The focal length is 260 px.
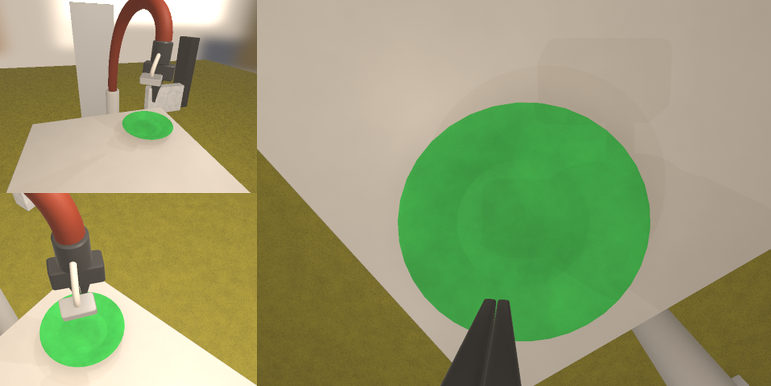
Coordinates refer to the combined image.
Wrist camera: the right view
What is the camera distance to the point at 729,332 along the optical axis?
1.17 meters

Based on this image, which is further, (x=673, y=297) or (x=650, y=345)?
(x=650, y=345)

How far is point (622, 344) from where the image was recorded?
1172 mm

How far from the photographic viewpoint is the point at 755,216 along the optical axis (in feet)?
0.84

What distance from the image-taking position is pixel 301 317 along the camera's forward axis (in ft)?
3.66

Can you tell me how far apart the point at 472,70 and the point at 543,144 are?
87mm

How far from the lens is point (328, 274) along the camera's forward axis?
3.519ft

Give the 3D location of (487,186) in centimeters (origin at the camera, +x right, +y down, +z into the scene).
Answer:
(-2.4, -0.7, 23.9)

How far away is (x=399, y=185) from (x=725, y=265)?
329 millimetres

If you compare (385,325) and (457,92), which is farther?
(385,325)

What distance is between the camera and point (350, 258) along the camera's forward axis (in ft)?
3.47

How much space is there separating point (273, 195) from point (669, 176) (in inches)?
51.29

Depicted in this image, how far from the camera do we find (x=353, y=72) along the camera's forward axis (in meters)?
0.22

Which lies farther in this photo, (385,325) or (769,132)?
(385,325)

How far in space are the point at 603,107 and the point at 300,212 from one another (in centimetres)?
120.9

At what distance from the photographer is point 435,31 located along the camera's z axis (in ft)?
0.70

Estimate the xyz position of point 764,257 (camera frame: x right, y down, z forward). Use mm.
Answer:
(1025, 264, 1090)

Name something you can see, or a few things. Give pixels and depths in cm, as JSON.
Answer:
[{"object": "plate", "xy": [524, 218], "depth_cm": 24.7}]
